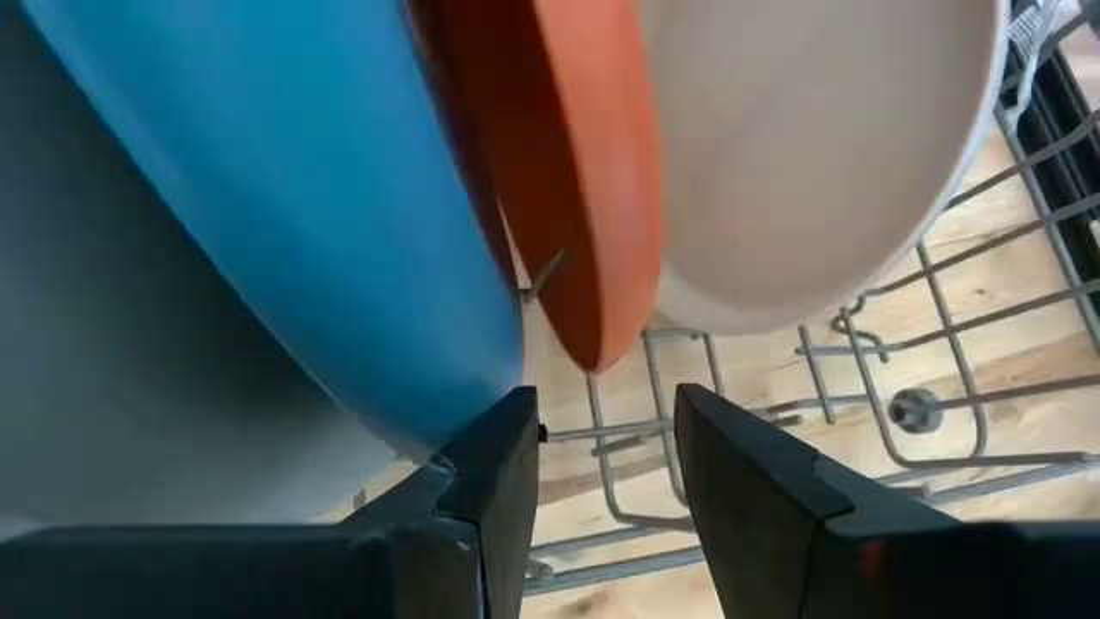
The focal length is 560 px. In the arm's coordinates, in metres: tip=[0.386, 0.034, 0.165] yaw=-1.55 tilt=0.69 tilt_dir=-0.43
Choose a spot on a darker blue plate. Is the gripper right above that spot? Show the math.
Darker blue plate: pixel (294, 189)
Going straight down, the gripper lands at: (454, 442)
Error right in the image: about -0.057 m
Error up in the image: about 0.023 m
Image right, in the arm's axes = (cos(yaw), sin(yaw)) = (cos(-1.55), sin(-1.55)) = (0.021, -1.000)
Image up, in the arm's axes = (-sin(yaw), cos(yaw)) = (1.000, 0.021)
Move = error right * image right + error up * image up = -0.057 * (0.021, -1.000) + 0.023 * (1.000, 0.021) = (0.022, 0.057) m
Target = tip + move = (0.386, 0.034) + (0.022, 0.057) = (0.408, 0.091) m
Length of the move = sqrt(0.022^2 + 0.057^2) = 0.061 m
Lined up (within 0.02 m)? 0.061 >= 0.02, so no
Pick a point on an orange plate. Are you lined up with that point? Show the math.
Orange plate: pixel (576, 189)
Going straight down, the gripper lands at: (454, 442)
Error right in the image: about -0.007 m (as if seen from straight overhead; perspective puts the point's pixel right of the landing spot)
Error up in the image: about 0.045 m
Image right, in the arm's axes = (cos(yaw), sin(yaw)) = (cos(-1.55), sin(-1.55)) = (0.021, -1.000)
Image up, in the arm's axes = (-sin(yaw), cos(yaw)) = (1.000, 0.021)
Move = error right * image right + error up * image up = -0.007 * (0.021, -1.000) + 0.045 * (1.000, 0.021) = (0.045, 0.008) m
Target = tip + move = (0.386, 0.034) + (0.045, 0.008) = (0.431, 0.042) m
Length of the move = sqrt(0.045^2 + 0.008^2) = 0.046 m
Lined up (within 0.02 m)? 0.046 >= 0.02, so no
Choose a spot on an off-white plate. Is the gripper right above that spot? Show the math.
Off-white plate: pixel (825, 155)
Going straight down, the gripper lands at: (454, 442)
Error right in the image: about 0.111 m
Error up in the image: about 0.102 m
Image right, in the arm's axes = (cos(yaw), sin(yaw)) = (cos(-1.55), sin(-1.55)) = (0.021, -1.000)
Image up, in the arm's axes = (-sin(yaw), cos(yaw)) = (1.000, 0.021)
Move = error right * image right + error up * image up = 0.111 * (0.021, -1.000) + 0.102 * (1.000, 0.021) = (0.104, -0.109) m
Target = tip + move = (0.386, 0.034) + (0.104, -0.109) = (0.490, -0.075) m
Length of the move = sqrt(0.104^2 + (-0.109)^2) = 0.151 m
Lined up (within 0.02 m)? 0.151 >= 0.02, so no
